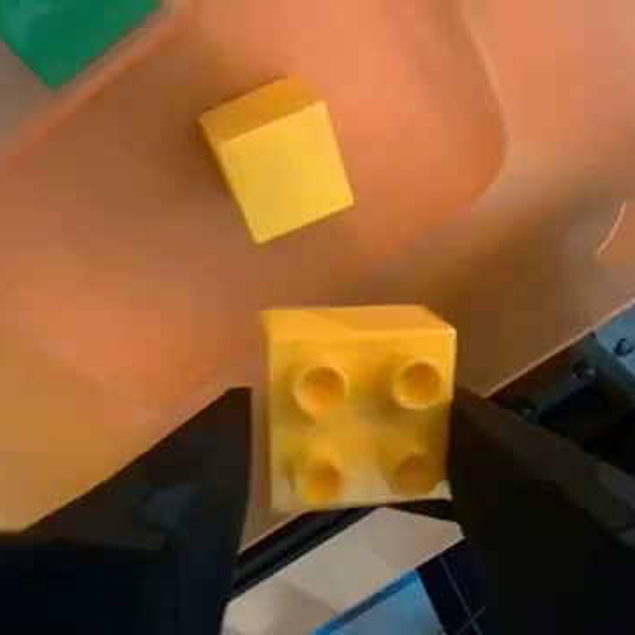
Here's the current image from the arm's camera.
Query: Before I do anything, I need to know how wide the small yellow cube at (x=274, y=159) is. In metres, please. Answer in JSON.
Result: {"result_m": 0.030}
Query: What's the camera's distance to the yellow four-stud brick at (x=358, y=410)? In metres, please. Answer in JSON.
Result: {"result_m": 0.094}
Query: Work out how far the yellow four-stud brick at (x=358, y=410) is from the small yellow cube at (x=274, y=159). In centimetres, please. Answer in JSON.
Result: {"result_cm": 7.5}
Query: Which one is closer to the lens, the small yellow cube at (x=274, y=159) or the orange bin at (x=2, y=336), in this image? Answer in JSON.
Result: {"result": "small yellow cube"}
